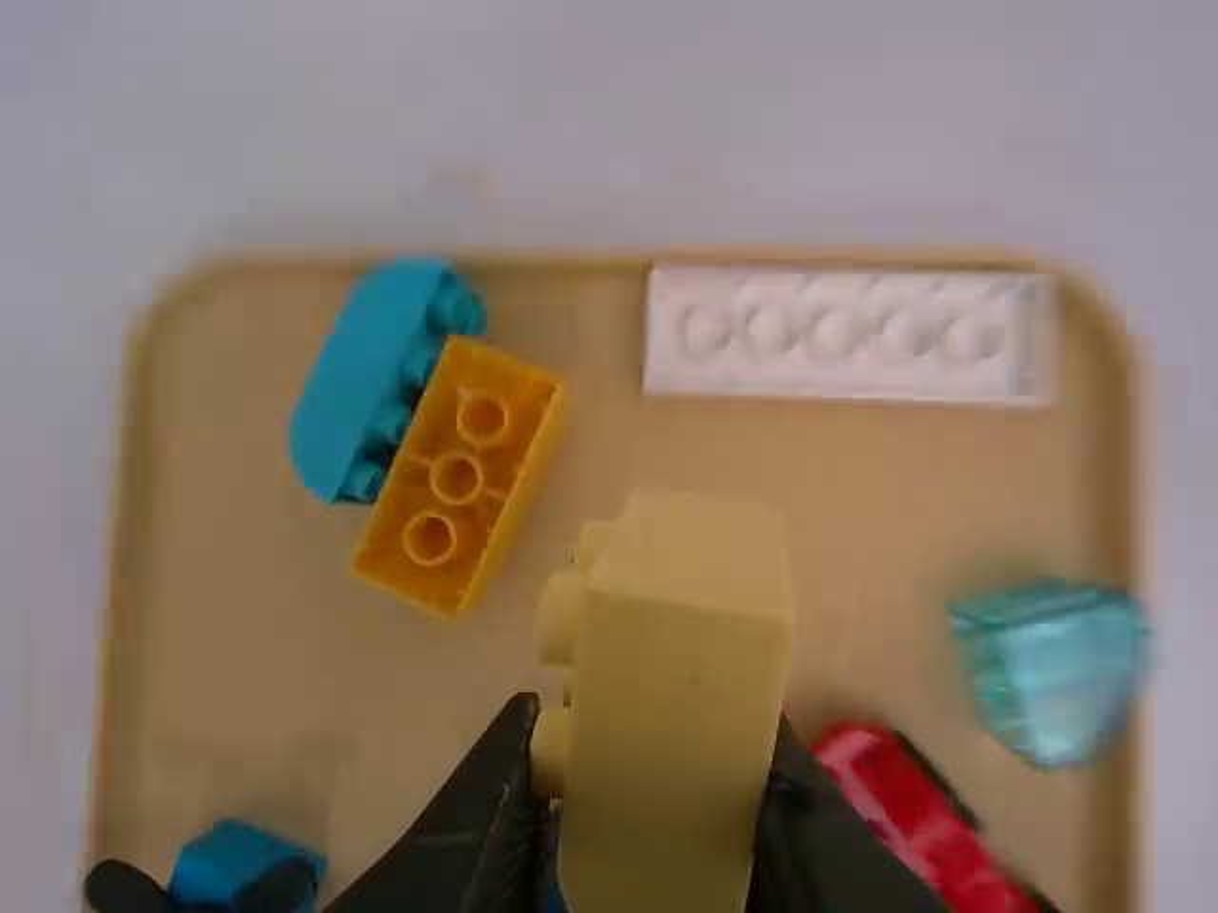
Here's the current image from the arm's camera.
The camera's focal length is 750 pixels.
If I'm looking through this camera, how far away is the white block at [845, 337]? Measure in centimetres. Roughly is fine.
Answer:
Approx. 18cm.
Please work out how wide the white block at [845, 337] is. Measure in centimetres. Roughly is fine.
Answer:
Approx. 3cm.
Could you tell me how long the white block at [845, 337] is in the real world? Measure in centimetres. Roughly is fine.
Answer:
Approx. 9cm.
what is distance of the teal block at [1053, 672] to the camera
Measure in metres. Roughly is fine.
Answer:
Approx. 0.15m.
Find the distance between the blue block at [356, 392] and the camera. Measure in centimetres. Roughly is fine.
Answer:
Approx. 17cm.
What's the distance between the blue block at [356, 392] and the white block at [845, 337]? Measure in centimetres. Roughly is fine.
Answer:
Approx. 12cm.
